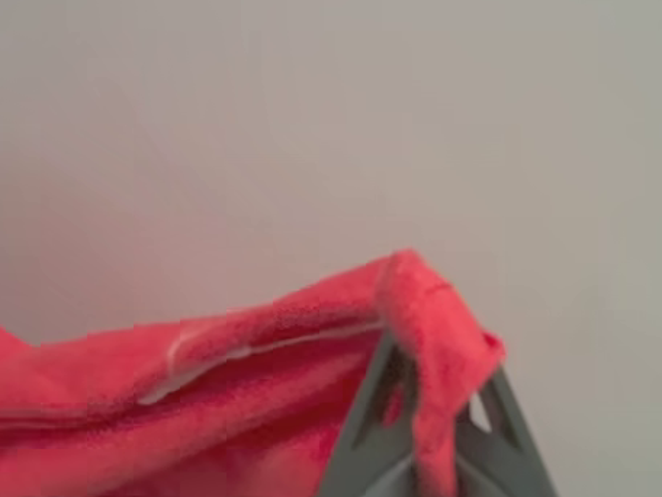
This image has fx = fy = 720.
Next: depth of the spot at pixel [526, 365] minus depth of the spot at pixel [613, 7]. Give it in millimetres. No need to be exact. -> 68 mm
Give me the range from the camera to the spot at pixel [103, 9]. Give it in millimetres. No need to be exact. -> 304 mm
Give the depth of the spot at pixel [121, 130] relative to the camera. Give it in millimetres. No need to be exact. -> 326 mm
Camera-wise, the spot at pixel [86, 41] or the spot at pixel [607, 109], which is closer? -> the spot at pixel [607, 109]
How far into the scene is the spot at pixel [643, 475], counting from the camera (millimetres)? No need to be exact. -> 287 mm
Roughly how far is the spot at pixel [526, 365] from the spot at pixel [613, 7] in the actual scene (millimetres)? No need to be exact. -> 143 mm
